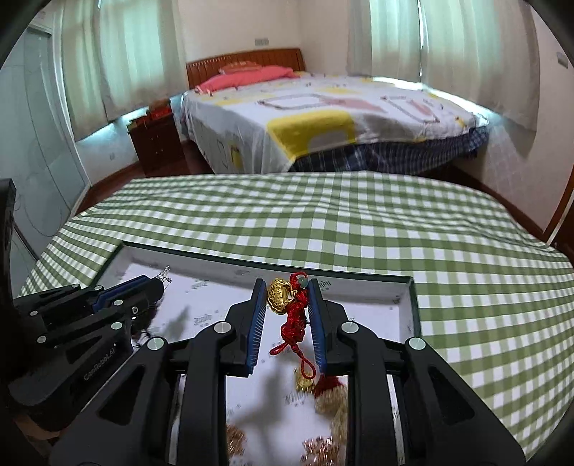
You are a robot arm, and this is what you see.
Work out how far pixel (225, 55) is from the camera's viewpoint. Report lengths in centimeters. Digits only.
173.4

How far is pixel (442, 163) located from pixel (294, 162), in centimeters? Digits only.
81.9

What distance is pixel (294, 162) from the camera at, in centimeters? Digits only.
43.1

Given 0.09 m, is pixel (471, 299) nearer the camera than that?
No

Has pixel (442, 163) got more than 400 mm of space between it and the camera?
Yes

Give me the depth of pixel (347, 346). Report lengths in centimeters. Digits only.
7.1

